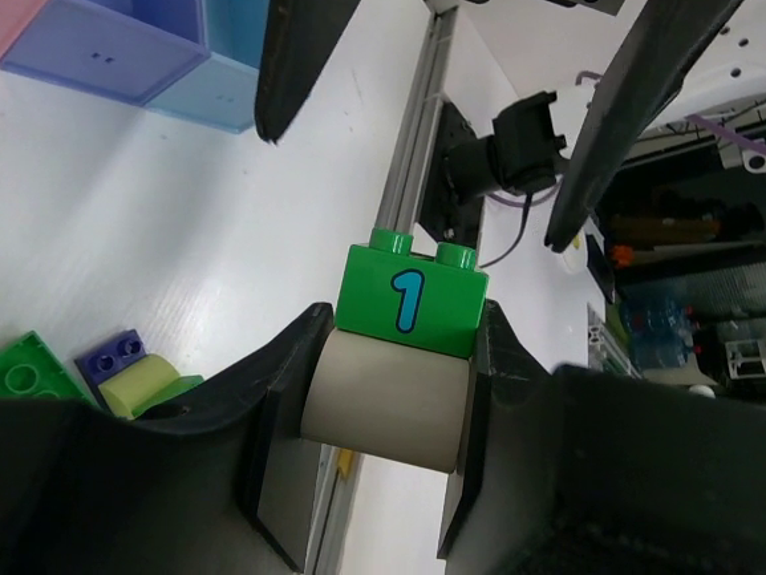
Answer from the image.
In this image, is the green brick @ column 409, row 299 narrower than 3 centimeters? Answer in JSON.
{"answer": true}
Which is nearer to us in this shot, the green brick @ column 409, row 299 or the small blue brick @ column 122, row 349? Answer in JSON.
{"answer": "green brick"}
Need the green brick @ column 409, row 299's length. [cm] Answer in JSON.
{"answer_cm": 3.1}
